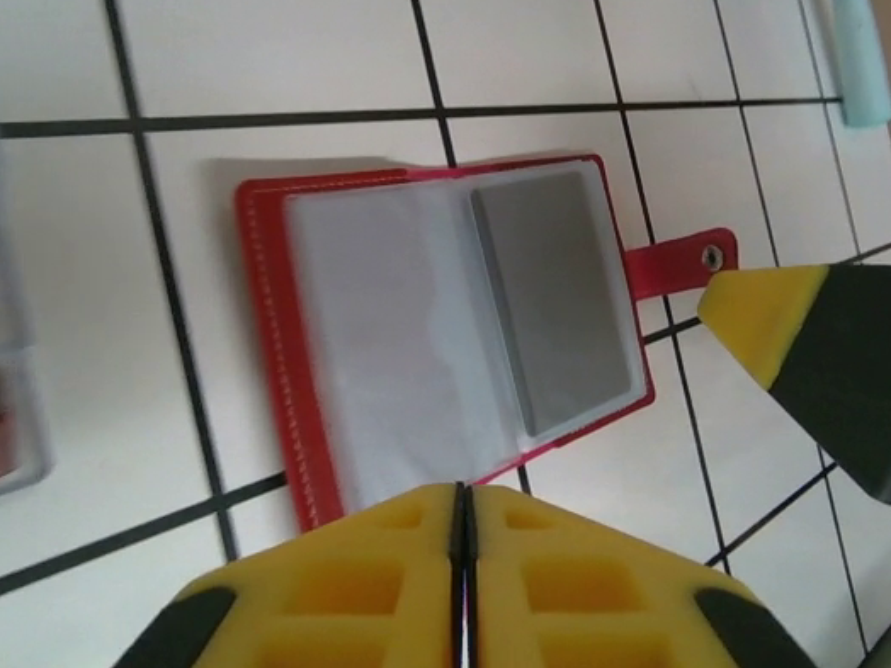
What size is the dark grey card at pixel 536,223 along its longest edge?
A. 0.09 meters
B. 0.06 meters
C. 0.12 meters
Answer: A. 0.09 meters
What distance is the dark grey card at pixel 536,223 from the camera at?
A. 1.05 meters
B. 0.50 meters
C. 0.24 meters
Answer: C. 0.24 meters
